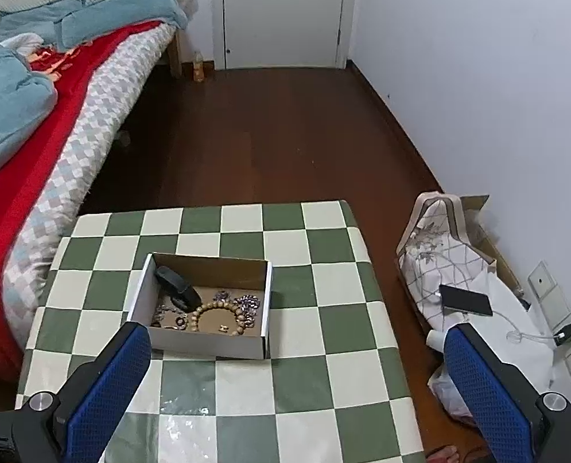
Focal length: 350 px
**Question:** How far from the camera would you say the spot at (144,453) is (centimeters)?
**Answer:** 34.7

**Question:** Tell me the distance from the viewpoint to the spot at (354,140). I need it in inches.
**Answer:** 64.9

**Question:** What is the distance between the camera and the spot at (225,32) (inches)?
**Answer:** 80.1

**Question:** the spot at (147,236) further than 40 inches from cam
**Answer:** No.

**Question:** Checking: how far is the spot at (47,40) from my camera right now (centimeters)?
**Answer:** 146.5

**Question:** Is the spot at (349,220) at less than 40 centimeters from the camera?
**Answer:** No.

